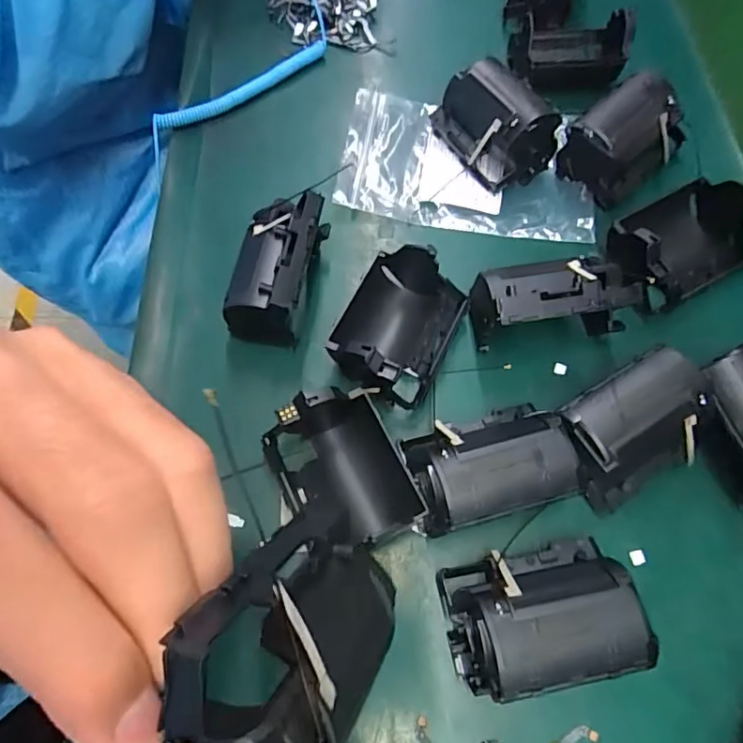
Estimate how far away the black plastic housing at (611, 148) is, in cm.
31.6
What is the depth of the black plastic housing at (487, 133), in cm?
32.1
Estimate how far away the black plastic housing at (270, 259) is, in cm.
27.6
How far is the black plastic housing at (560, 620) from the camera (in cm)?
21.3
